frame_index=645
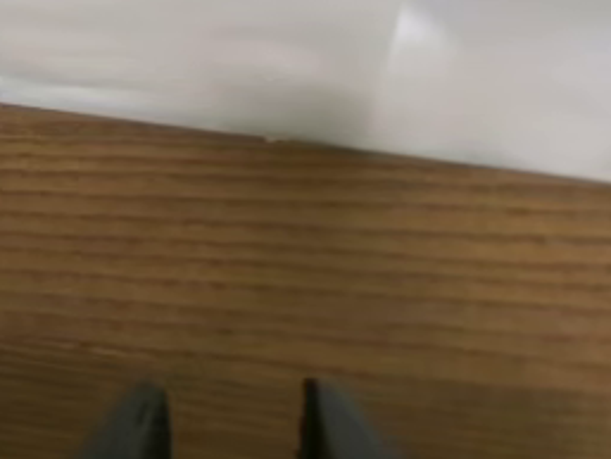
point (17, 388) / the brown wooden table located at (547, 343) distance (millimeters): 153
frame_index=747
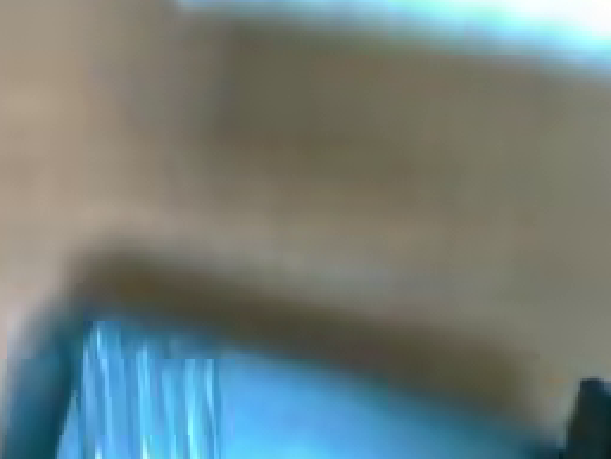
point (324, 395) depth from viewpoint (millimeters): 283
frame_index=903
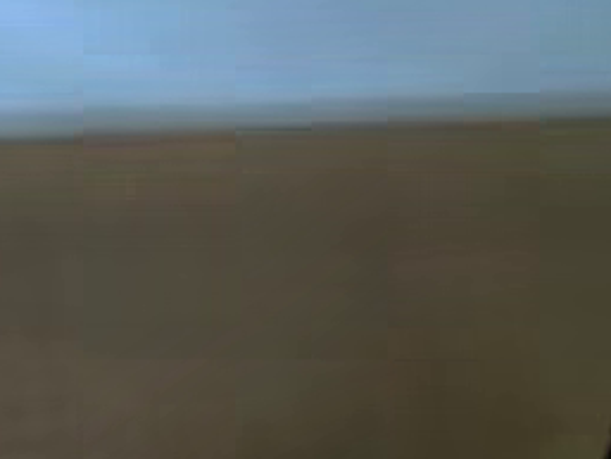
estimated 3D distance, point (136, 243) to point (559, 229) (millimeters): 297
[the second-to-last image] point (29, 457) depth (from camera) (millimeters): 282
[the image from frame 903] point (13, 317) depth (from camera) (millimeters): 469
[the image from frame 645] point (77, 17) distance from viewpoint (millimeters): 237
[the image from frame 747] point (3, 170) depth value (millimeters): 298
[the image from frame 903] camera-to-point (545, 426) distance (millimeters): 466
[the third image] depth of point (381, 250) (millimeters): 536
